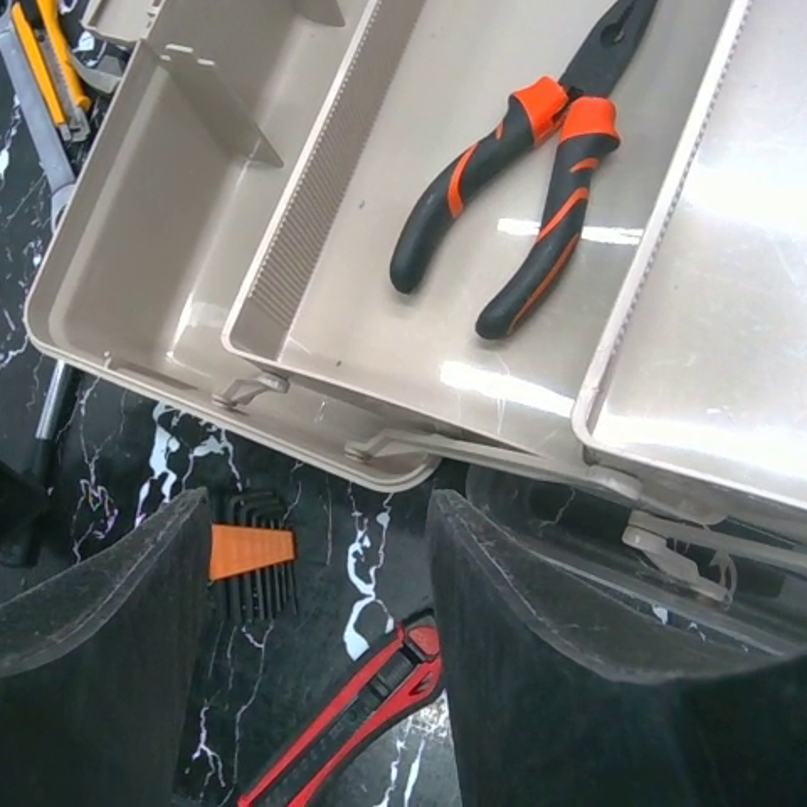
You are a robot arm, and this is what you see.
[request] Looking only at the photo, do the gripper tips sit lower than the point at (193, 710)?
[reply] no
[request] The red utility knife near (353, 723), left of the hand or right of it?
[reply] right
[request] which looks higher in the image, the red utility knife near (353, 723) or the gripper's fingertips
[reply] the gripper's fingertips
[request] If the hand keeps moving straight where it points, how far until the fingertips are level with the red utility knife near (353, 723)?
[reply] about 0.033 m
